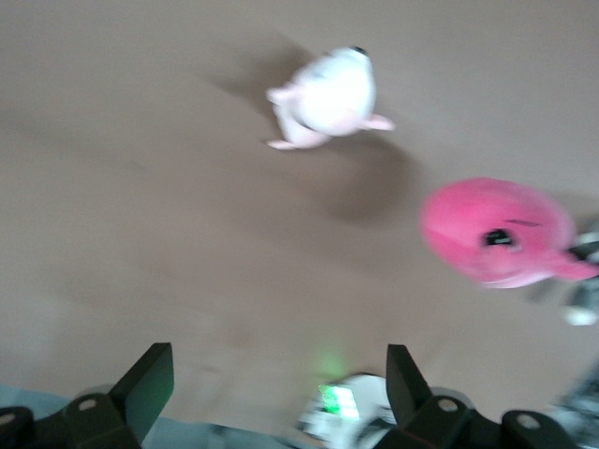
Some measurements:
1. From the wrist cam's point of view, where is the toy at (325, 103) relative to the gripper's aim, horizontally and vertically (inches)?
right: 1.5 inches; up: 7.5 inches
